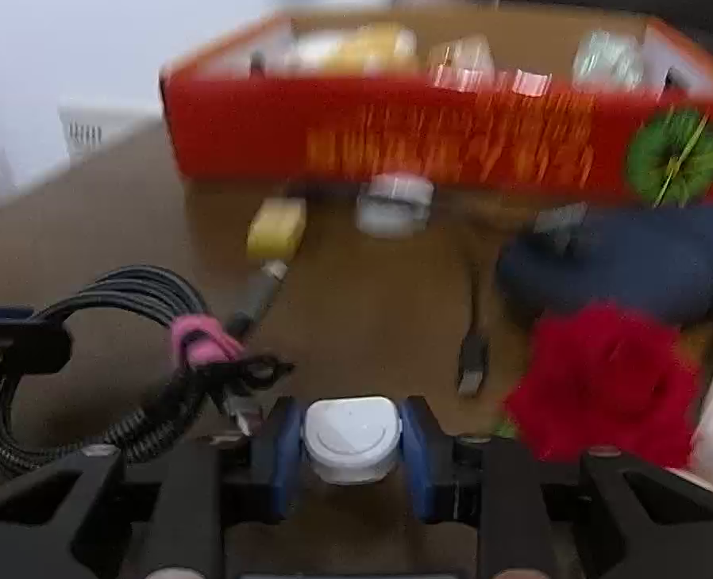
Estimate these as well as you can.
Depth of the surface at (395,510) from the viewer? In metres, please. 0.158
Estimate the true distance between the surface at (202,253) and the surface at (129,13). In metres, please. 0.830
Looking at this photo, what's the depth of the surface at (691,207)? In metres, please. 0.223
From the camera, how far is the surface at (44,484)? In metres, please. 0.077
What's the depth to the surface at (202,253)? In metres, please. 0.278
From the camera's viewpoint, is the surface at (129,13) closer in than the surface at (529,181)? No
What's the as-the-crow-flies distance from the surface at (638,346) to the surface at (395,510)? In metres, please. 0.081
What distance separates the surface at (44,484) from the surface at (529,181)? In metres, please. 0.267
